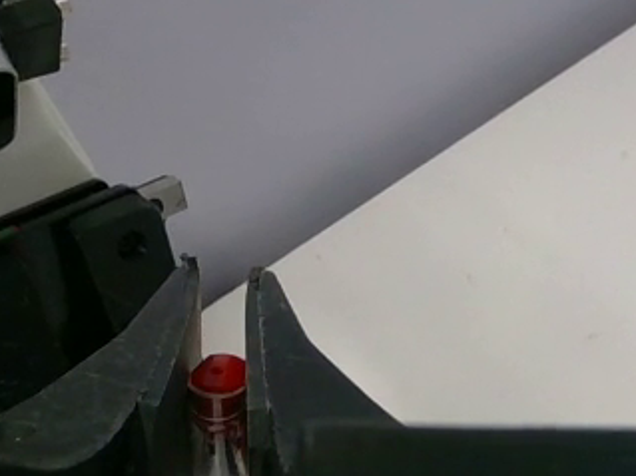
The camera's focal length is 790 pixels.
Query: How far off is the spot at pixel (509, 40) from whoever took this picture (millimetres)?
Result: The spot at pixel (509, 40) sits about 814 mm away.
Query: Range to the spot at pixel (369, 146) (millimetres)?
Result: It's 805 mm away.
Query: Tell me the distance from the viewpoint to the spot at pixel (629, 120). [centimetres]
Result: Its depth is about 66.6 cm.
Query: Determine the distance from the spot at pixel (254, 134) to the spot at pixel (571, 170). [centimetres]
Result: It's about 28.9 cm.
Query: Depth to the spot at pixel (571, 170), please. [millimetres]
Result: I'd estimate 654 mm.
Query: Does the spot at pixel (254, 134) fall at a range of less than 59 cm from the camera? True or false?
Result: false
